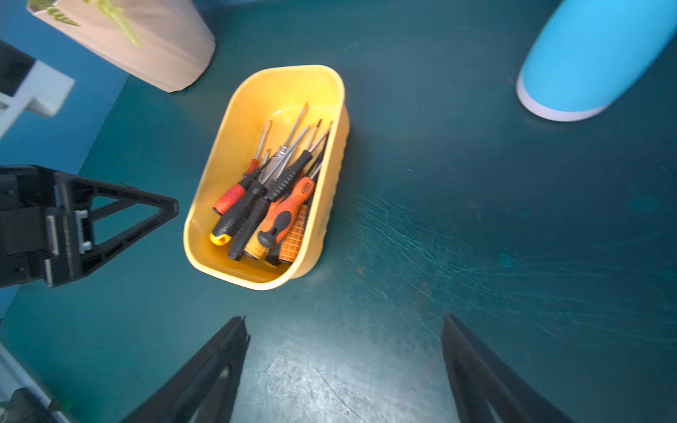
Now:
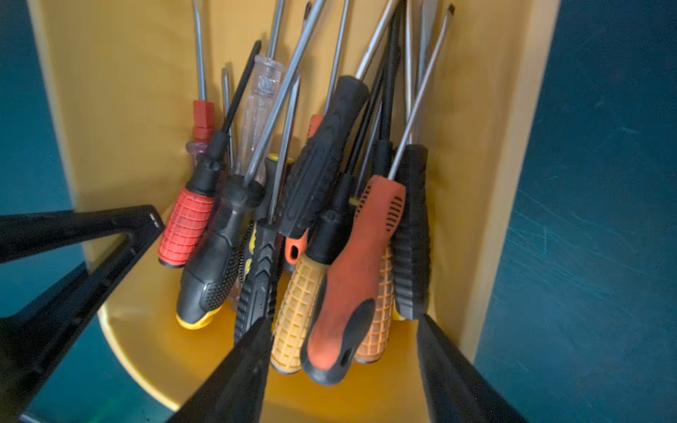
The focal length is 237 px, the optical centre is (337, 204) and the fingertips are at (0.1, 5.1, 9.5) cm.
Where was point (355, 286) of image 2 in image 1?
[285, 209]
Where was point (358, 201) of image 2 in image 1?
[296, 185]
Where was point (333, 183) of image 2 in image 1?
[290, 182]
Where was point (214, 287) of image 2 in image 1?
[233, 222]
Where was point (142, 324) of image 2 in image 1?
[198, 238]
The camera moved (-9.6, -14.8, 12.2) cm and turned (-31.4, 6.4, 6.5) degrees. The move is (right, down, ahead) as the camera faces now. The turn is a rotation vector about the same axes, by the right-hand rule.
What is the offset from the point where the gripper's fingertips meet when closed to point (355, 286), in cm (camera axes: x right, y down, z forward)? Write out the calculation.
Match in image 1: (285, 209)
Lens distortion: small
Corrected for the turn = (285, 209) rotated by (31.4, -6.4, -6.5) degrees = (238, 73)
Parallax in y = 73 - 286 = -213 px
Pixels from centre = 73 - 204 = -131 px
Depth = (focal length × move down - pixels from centre × move ahead) / parallax = (237 × (-14.8) - (-131) × 12.2) / (-213) = (-3507.6 - (-1598.2)) / (-213) = -1909.4 / (-213) = 9.0 cm
Right of the camera ≈ 0.7 cm
Down from the camera ≈ 2.9 cm
Offset = (right, down, depth) - fingertips = (0.7, 2.9, 9.0) - (0.1, 5.1, 9.5) = (0.6, -2.2, -0.5) cm
Between the fingers? no
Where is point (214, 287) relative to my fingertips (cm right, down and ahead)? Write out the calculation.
Match in image 1: (233, 222)
Lens distortion: small
Corrected for the turn = (233, 222) rotated by (31.4, -6.4, -6.5) degrees = (181, 96)
Parallax in y = 96 - 287 = -191 px
Pixels from centre = 96 - 204 = -108 px
Depth = (focal length × move down - pixels from centre × move ahead) / parallax = (237 × (-14.8) - (-108) × 12.2) / (-191) = (-3507.6 - (-1317.6)) / (-191) = -2190 / (-191) = 11.5 cm
Right of the camera ≈ -6.0 cm
Down from the camera ≈ 3.8 cm
Offset = (right, down, depth) - fingertips = (-6.0, 3.8, 11.5) - (0.1, 5.1, 9.5) = (-6.1, -1.3, 2.0) cm
Between the fingers? no
